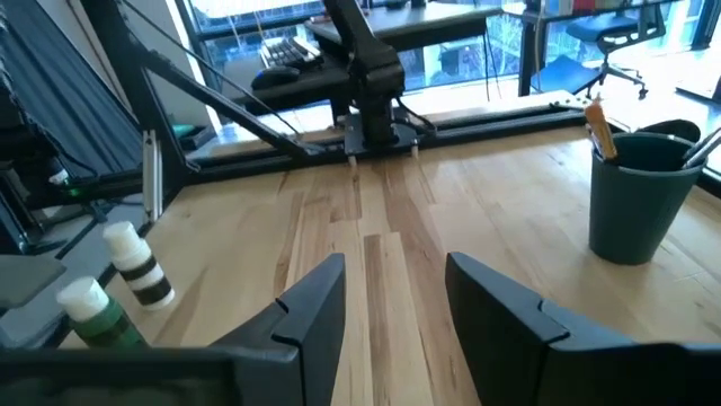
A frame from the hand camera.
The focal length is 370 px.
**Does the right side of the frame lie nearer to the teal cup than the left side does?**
yes

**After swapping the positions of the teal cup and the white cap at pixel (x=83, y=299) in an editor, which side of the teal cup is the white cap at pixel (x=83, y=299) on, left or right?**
right

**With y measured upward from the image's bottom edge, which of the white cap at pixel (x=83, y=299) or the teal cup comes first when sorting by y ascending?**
the white cap

